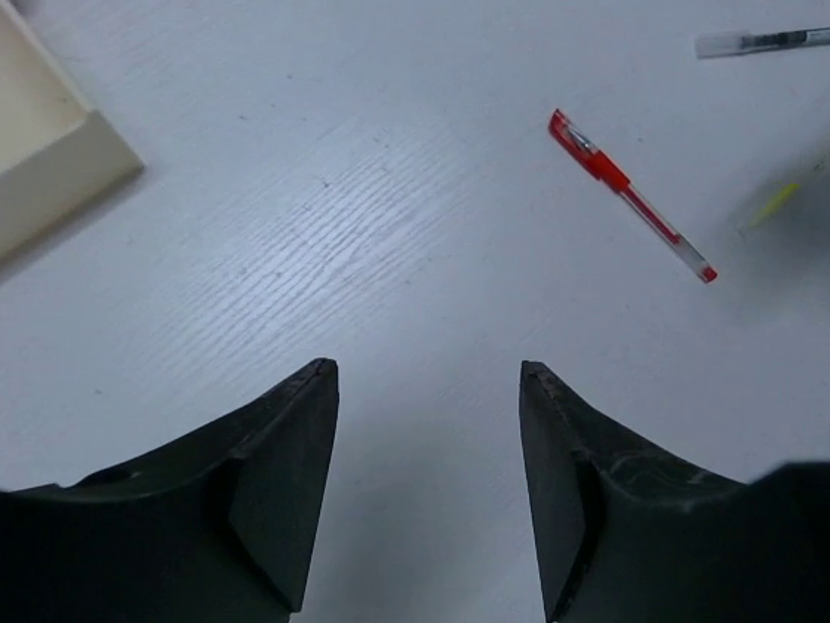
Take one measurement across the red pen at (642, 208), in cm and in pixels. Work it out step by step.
Real span ≈ 14.7 cm
Opposite edges: (552, 118), (712, 279)
Apparent span = √((712 − 552)² + (279 − 118)²) = 227 px
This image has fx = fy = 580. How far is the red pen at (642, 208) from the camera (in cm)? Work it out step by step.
Depth = focal length × real span / apparent span = 580 × 14.7 / 227 = 37.6 cm
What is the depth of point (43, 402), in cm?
29.7
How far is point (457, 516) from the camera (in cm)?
33.5
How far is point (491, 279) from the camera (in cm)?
35.0
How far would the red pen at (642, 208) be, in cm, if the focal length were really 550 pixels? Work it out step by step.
Depth = focal length × real span / apparent span = 550 × 14.7 / 227 = 35.6 cm
